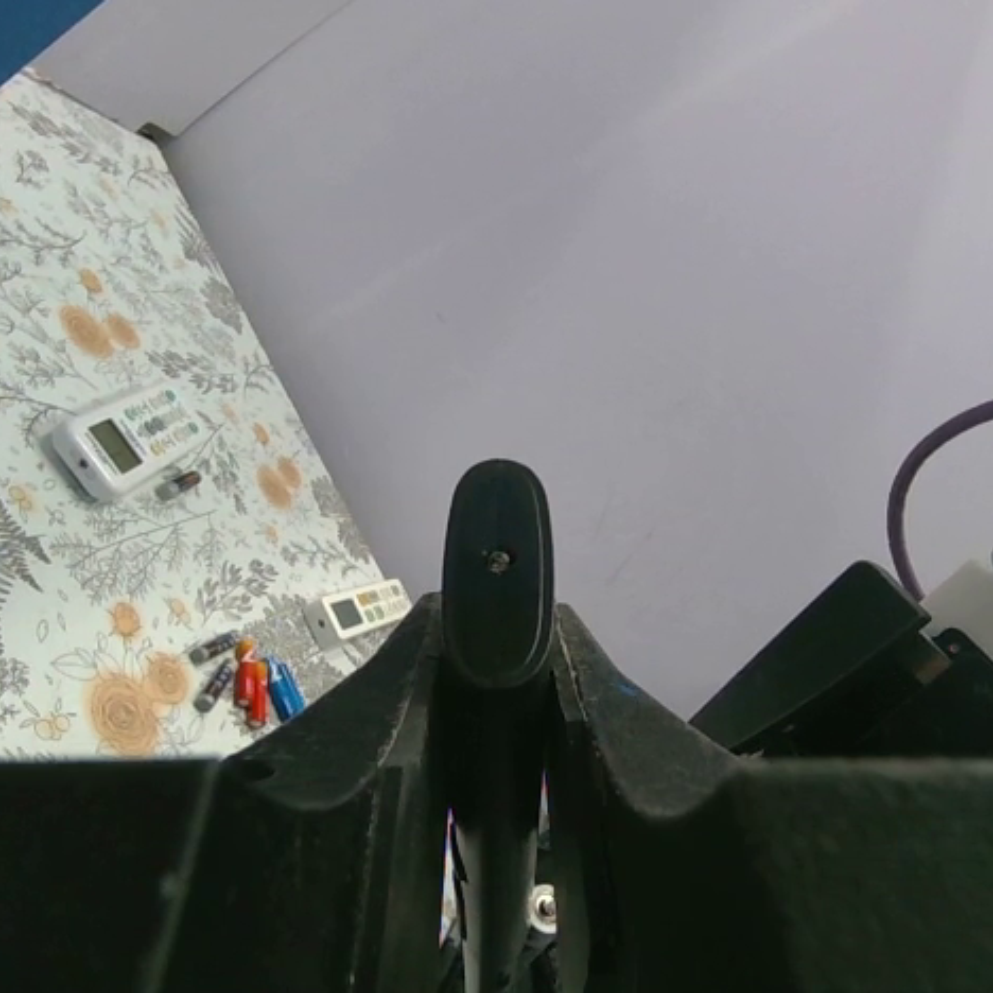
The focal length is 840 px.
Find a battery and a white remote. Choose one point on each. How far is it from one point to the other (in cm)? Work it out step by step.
Battery: at (215, 688), depth ≈ 46.8 cm
White remote: at (126, 440), depth ≈ 48.1 cm
Offset across the image ≈ 15.2 cm
Depth offset = 48.1 − 46.8 = 1.3 cm
Straight-line distance = √(offset across the image² + depth offset²) = √(15.2² + 1.3²) = 15.3 cm
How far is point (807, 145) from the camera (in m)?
0.699
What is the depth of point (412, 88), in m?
0.772
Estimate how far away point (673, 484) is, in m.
0.757
